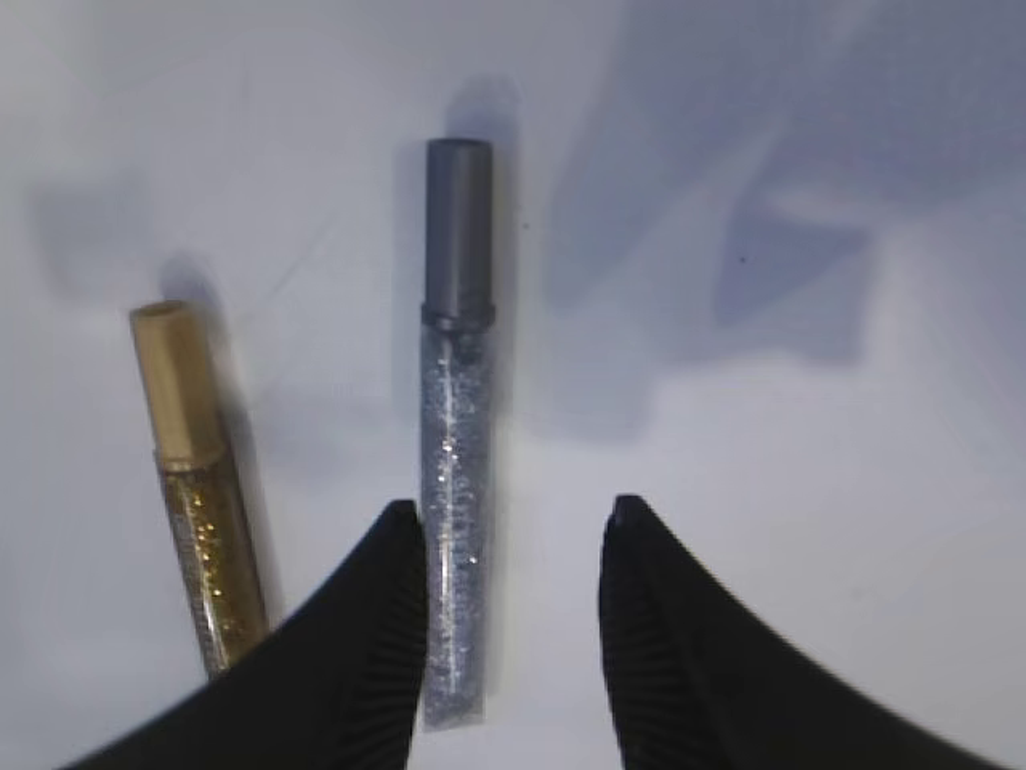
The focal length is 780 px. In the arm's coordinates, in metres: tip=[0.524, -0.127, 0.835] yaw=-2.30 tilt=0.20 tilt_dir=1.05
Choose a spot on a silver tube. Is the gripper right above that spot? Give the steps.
Silver tube: pixel (452, 466)
Where the gripper would land: (546, 388)
Offset right in the picture ~ -0.018 m
Offset up in the picture ~ -0.013 m
Picture right, in the arm's axes = (cos(yaw), sin(yaw)) = (cos(-2.30), sin(-2.30)) = (-0.666, -0.746)
Picture up, in the arm's axes = (-sin(yaw), cos(yaw)) = (0.746, -0.666)
Move = offset right * picture right + offset up * picture up = -0.018 * (-0.666, -0.746) + (-0.013) * (0.746, -0.666) = (0.002, 0.022) m
Target = tip + move = (0.524, -0.127) + (0.002, 0.022) = (0.526, -0.105) m
Length of the move = sqrt(0.002**2 + 0.022**2) = 0.022 m
Lined up (within 0.02 m)? 0.022 >= 0.02, so no
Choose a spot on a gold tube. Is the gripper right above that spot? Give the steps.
Gold tube: pixel (197, 499)
Where the gripper would land: (546, 388)
Offset right in the picture ~ -0.070 m
Offset up in the picture ~ -0.024 m
Picture right, in the arm's axes = (cos(yaw), sin(yaw)) = (cos(-2.30), sin(-2.30)) = (-0.666, -0.746)
Picture up, in the arm's axes = (-sin(yaw), cos(yaw)) = (0.746, -0.666)
Move = offset right * picture right + offset up * picture up = -0.070 * (-0.666, -0.746) + (-0.024) * (0.746, -0.666) = (0.029, 0.068) m
Target = tip + move = (0.524, -0.127) + (0.029, 0.068) = (0.553, -0.059) m
Length of the move = sqrt(0.029**2 + 0.068**2) = 0.074 m
Lined up (within 0.02 m)? 0.074 >= 0.02, so no
